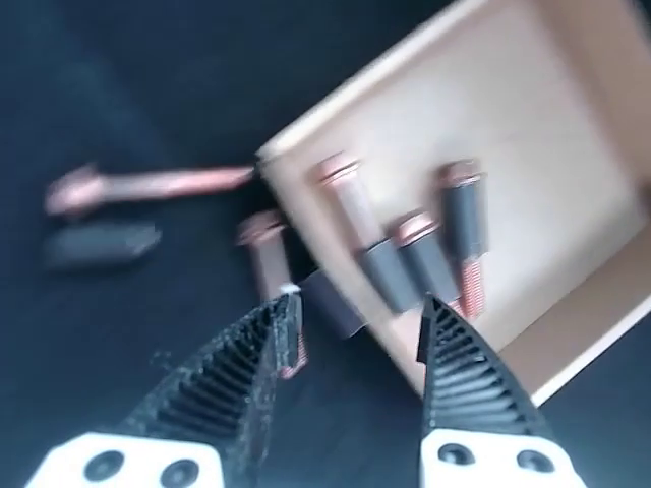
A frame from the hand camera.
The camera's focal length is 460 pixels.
Prompt: Camera distance of the surface at column 426, row 86?
1: 21.5cm
2: 84.6cm
3: 167.7cm
4: 42.6cm
Response: 1

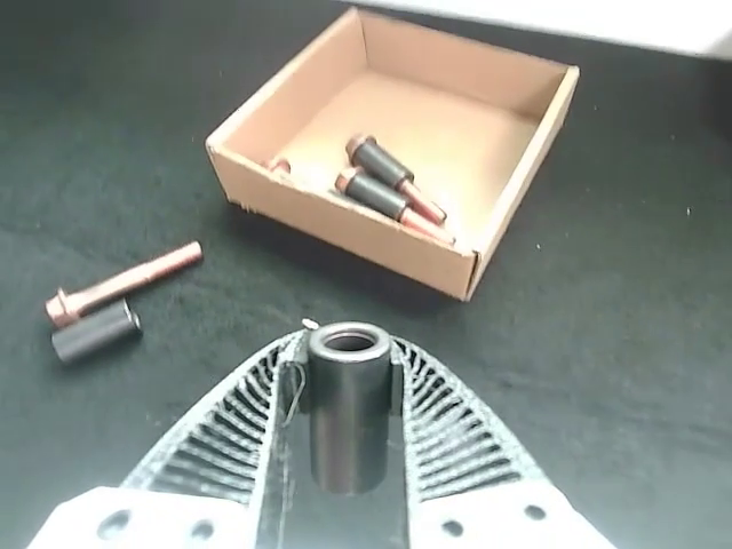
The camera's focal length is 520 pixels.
Prompt: Camera distance of the surface at column 307, row 248?
1: 10.8cm
2: 18.0cm
3: 30.1cm
4: 50.4cm
Response: 3

